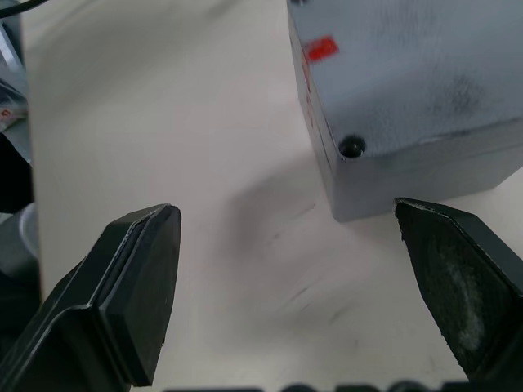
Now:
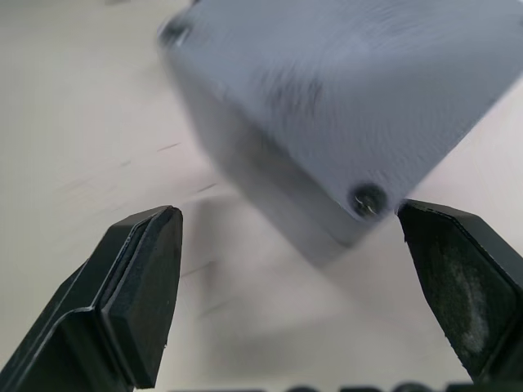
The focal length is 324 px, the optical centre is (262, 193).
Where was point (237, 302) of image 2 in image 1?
[357, 301]
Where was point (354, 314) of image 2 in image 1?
hidden
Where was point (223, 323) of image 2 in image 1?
[350, 321]
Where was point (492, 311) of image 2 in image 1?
on the gripper
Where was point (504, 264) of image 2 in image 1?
on the gripper
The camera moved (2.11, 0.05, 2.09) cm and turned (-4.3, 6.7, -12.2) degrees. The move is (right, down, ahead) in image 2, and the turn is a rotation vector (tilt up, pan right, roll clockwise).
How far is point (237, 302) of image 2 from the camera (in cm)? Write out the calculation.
Same point in image 1: (357, 301)
Lens distortion: small
Corrected for the turn = (357, 301) rotated by (4.3, -6.7, 12.2) degrees = (295, 285)
Parallax in x = 295 − 237 = 58 px
Pixels from centre = 295 − 262 = 33 px
Depth = (focal length × move right − pixels from centre × move ahead) ÷ parallax = (324 × 2.11 − 33 × 2.09) ÷ 58 = (683.64 − 68.97) ÷ 58 = 614.67 ÷ 58 = 10.6 cm
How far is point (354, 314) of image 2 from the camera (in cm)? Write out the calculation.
Same point in image 1: hidden, so can't triangulate
Depth ≈ 10.1 cm
